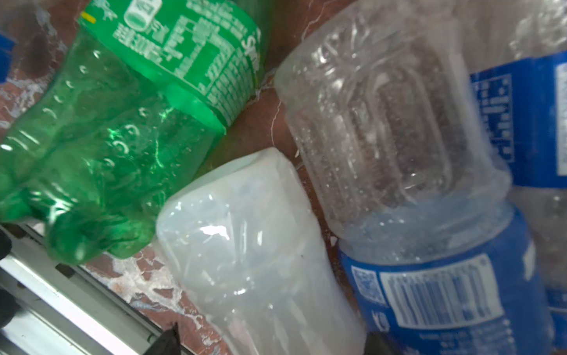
[request] Of the two, the surface at (442, 98) and the surface at (557, 338), which is closest to the camera? Reply in plain English.
[reply] Between the surface at (442, 98) and the surface at (557, 338), the lens is nearest to the surface at (442, 98).
[request] i need the depth for the surface at (93, 295)
Reply in plain English.
[reply] The distance between the lens and the surface at (93, 295) is 13.9 cm.
[request] Tell me if the surface at (1, 177) is beyond 4 cm from the camera.
[reply] yes
[request] Between the surface at (442, 98) and the surface at (557, 338), how far is it? Reply in plain English.
[reply] As the crow flies, the surface at (557, 338) to the surface at (442, 98) is 11.5 cm.
[request] What's the length of the vector from the surface at (372, 168) to the surface at (93, 295)? Reply in plain English.
[reply] The distance of the surface at (372, 168) from the surface at (93, 295) is about 15.8 cm.
[request] From the camera, how far is the surface at (340, 74)? Reply in plain English.
[reply] In camera coordinates, the surface at (340, 74) has a depth of 7.6 cm.
[request] What's the distance from my viewpoint to the surface at (372, 168)? Reply in plain English.
[reply] Along the camera's viewing axis, the surface at (372, 168) is 8.0 cm out.
